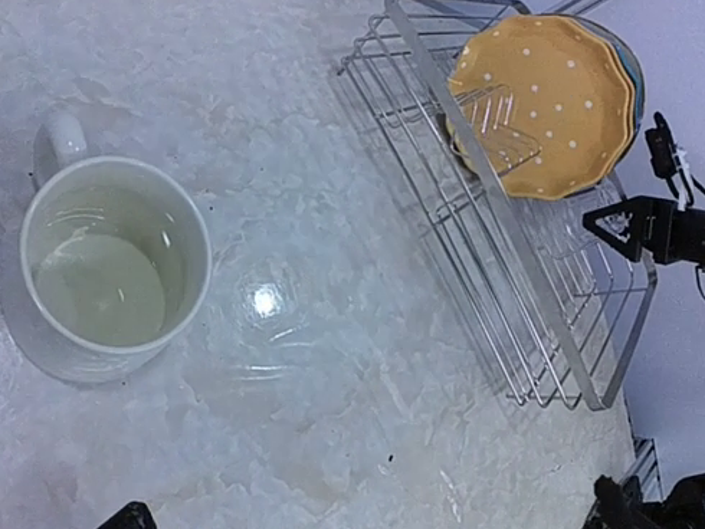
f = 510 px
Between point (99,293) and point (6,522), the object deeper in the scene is point (99,293).
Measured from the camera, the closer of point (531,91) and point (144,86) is point (144,86).
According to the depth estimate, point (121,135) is 30.5 cm from the camera.
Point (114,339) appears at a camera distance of 26.4 cm.
